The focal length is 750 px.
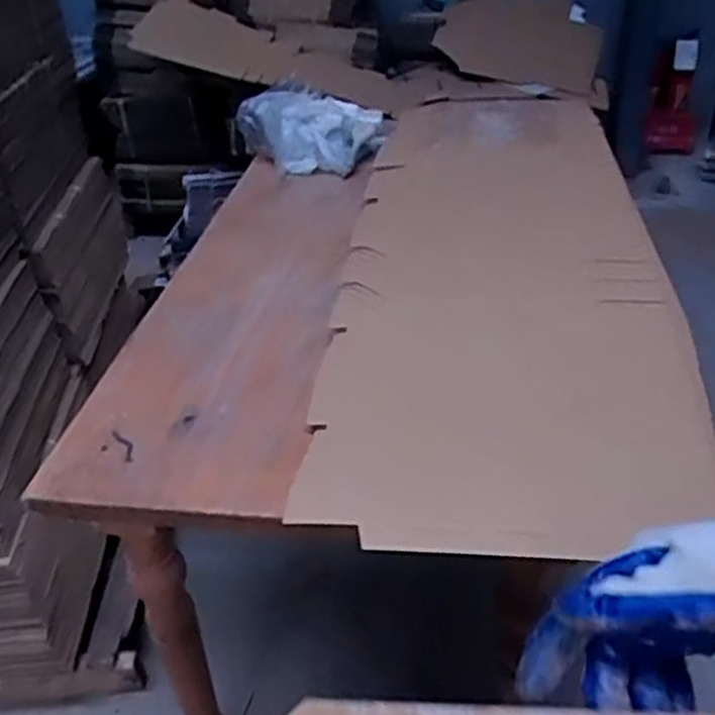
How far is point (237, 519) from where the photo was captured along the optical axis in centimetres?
73.6

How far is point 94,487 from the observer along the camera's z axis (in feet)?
2.531

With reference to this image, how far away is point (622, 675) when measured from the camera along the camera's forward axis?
38.1 centimetres

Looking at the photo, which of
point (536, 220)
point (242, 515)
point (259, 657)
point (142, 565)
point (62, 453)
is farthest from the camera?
point (259, 657)

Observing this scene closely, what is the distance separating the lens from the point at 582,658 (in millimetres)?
390

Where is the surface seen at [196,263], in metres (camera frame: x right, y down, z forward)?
(-0.257, -0.151, 1.200)

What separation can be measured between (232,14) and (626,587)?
2.237m

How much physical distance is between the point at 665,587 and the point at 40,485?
2.097ft

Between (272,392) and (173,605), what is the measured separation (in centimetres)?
34.7

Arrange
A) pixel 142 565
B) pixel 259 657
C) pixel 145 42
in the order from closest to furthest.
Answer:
1. pixel 142 565
2. pixel 259 657
3. pixel 145 42

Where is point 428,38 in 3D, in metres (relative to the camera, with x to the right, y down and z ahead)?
(0.240, -1.074, 2.536)

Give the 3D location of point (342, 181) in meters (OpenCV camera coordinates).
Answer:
(-0.026, -0.316, 1.348)

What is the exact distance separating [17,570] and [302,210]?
736mm

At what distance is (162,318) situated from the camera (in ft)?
3.436

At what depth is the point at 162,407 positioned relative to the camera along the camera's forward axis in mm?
874

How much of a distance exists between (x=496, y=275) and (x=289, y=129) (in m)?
0.538

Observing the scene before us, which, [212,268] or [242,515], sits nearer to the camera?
[242,515]

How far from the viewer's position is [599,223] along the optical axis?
1092 mm

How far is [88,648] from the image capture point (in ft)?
4.531

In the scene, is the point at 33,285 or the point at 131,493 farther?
the point at 33,285

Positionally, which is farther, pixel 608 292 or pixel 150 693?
pixel 150 693

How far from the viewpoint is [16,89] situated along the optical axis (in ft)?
4.378

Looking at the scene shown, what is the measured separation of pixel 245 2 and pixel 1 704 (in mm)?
1903
